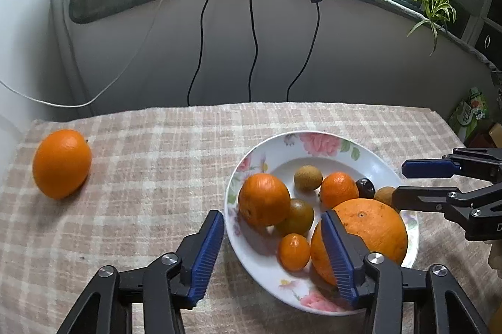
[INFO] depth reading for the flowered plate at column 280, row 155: 21.8 cm.
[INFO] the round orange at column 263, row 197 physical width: 3.7 cm.
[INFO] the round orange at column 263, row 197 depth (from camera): 15.1 cm.
